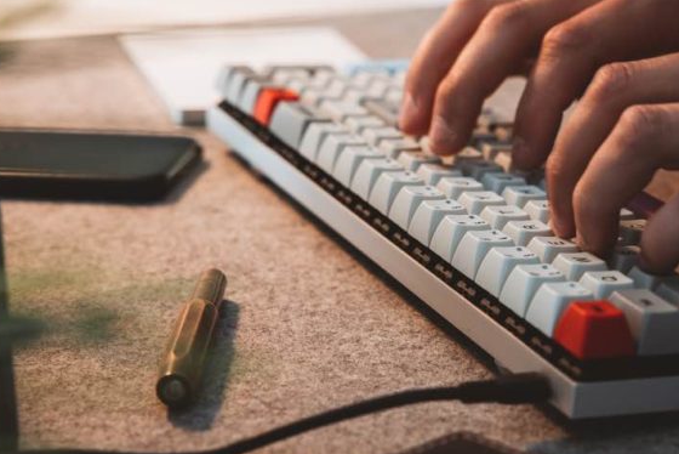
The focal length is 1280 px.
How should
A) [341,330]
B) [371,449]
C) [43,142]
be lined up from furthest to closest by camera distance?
1. [43,142]
2. [341,330]
3. [371,449]

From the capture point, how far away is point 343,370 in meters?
0.48

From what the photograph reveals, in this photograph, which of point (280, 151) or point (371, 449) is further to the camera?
point (280, 151)

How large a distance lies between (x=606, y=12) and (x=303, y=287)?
0.71 ft

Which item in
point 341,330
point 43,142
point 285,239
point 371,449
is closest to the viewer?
point 371,449

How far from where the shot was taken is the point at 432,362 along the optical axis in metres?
0.49

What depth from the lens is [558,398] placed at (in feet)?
1.40

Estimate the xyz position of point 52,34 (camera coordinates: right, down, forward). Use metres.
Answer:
(-0.23, -0.15, 1.04)

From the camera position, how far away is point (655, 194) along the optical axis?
67 cm

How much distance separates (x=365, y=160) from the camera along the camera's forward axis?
0.61 m

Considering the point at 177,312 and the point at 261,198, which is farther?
the point at 261,198

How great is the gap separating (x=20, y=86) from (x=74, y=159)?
0.69 feet

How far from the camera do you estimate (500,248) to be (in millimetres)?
487

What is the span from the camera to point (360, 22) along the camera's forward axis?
3.63 feet

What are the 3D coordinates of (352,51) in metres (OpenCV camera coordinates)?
(0.01, -0.14, 0.99)

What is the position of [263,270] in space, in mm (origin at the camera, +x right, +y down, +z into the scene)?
(-35, 20, 587)

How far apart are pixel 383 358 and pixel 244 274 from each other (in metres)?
0.11

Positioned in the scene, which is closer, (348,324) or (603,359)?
(603,359)

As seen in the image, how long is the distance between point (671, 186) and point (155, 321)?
0.31 metres

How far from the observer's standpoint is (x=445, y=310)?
19.8 inches

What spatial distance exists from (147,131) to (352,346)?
0.35 meters

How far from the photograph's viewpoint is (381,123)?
26.4 inches

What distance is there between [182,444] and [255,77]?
0.38 m
